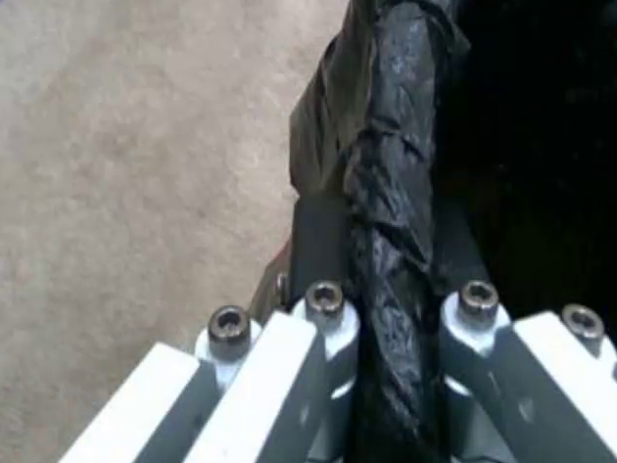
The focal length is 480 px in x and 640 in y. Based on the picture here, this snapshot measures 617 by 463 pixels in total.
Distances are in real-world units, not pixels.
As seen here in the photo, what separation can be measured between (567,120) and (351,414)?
0.487 feet

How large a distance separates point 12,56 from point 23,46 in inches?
0.62

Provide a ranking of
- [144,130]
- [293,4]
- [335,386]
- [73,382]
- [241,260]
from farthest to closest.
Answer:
1. [293,4]
2. [144,130]
3. [241,260]
4. [73,382]
5. [335,386]

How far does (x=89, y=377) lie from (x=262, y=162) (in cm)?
23.2

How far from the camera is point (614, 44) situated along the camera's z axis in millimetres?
168

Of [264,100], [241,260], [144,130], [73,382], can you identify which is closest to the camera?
[73,382]

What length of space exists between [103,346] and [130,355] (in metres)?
0.02

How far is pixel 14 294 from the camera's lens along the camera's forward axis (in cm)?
38.2

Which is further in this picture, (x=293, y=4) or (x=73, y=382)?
(x=293, y=4)

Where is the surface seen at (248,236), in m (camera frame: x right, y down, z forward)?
(-0.056, 0.003, 0.464)

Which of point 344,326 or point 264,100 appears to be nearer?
point 344,326

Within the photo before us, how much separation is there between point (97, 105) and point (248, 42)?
0.650 feet

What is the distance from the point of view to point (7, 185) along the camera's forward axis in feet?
1.39

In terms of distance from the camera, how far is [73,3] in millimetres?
559

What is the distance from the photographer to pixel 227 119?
531mm

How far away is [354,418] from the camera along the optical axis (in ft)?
0.30

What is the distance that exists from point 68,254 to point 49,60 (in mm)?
195

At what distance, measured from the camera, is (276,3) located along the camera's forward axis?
26.14 inches

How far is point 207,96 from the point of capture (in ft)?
1.78

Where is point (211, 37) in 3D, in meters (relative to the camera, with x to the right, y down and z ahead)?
(-0.120, -0.182, 0.593)

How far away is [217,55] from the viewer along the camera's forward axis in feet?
1.90

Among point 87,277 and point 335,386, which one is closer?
point 335,386

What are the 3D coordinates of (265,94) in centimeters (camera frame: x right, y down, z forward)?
(-4.9, -12.3, 56.9)
